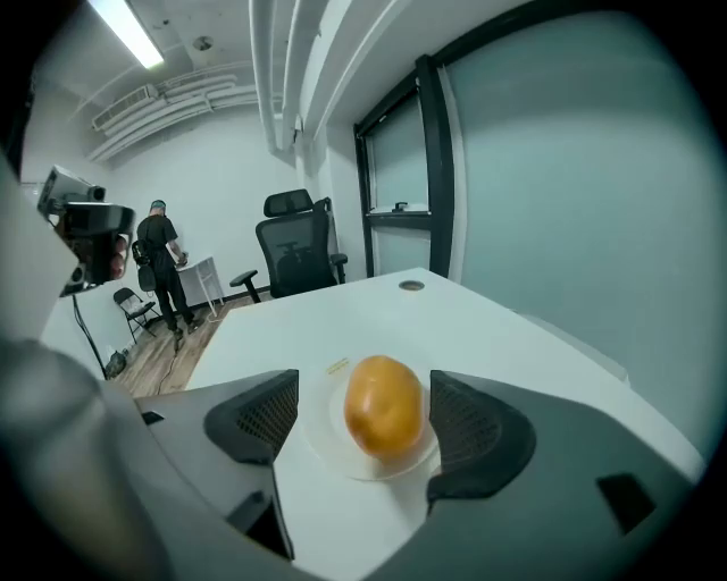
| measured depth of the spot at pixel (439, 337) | 29 cm. |
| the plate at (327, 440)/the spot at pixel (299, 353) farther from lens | The spot at pixel (299, 353). |
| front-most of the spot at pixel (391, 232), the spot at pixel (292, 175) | The spot at pixel (391, 232). |
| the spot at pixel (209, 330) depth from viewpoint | 156 cm. |
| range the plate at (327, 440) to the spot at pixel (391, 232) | 142 cm. |
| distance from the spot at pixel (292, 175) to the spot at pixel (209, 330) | 233 cm. |
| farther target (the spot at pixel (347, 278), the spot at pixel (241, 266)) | The spot at pixel (241, 266). |
